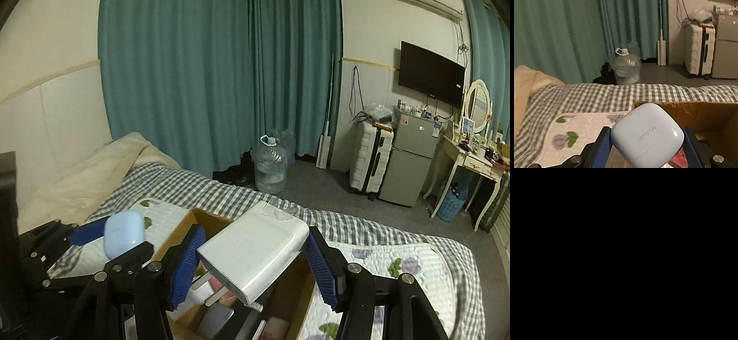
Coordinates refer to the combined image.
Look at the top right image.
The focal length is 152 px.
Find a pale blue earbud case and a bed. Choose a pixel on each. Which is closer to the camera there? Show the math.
Pale blue earbud case: pixel (648, 137), depth ≈ 10.0 cm
Bed: pixel (583, 127), depth ≈ 35.5 cm
Comparison: 10.0 < 35.5
Closer: pale blue earbud case
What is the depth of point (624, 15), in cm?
191.0
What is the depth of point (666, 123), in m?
0.105
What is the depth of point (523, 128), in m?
0.343
